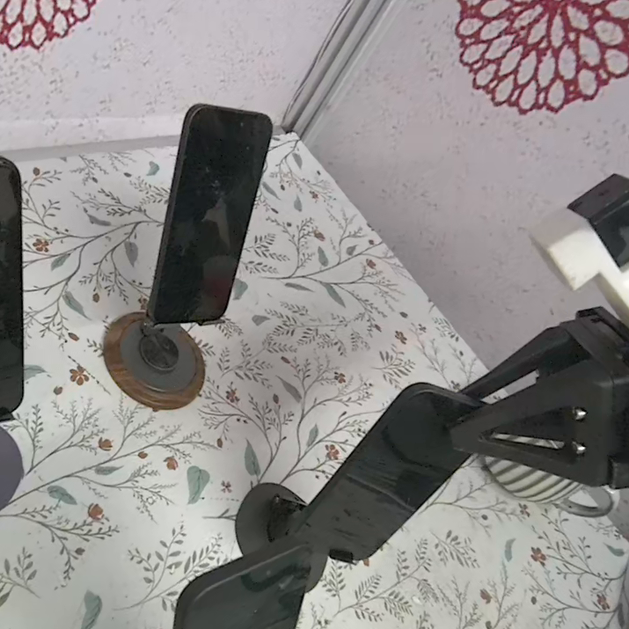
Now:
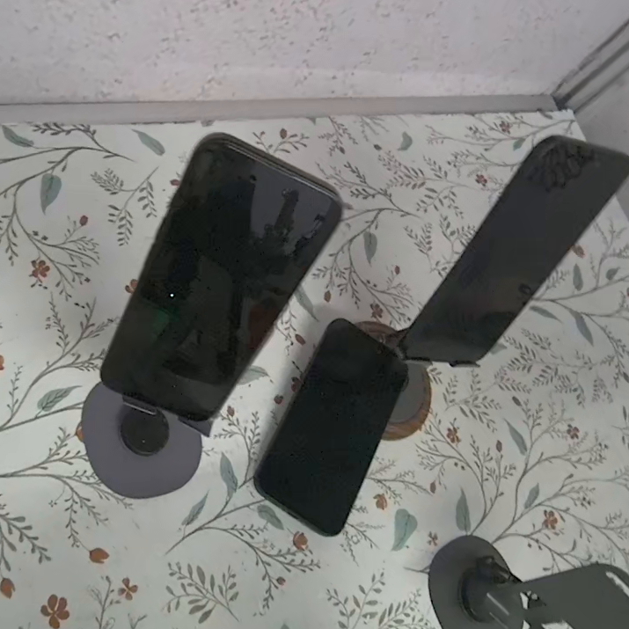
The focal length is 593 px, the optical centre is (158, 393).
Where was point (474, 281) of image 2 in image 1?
[187, 241]
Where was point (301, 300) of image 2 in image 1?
[69, 303]
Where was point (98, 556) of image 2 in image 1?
out of view
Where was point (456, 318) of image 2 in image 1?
[185, 278]
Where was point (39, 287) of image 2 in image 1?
out of view
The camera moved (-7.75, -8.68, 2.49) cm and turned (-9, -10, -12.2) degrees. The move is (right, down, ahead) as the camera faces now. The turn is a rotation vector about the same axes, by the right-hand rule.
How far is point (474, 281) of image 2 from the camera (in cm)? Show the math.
In image 1: (187, 241)
Lens distortion: small, but non-square pixels can throw off triangulation
Estimated depth ~ 36.7 cm
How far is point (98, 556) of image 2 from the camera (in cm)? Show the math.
In image 1: out of view, so can't triangulate
Estimated depth ~ 36.6 cm
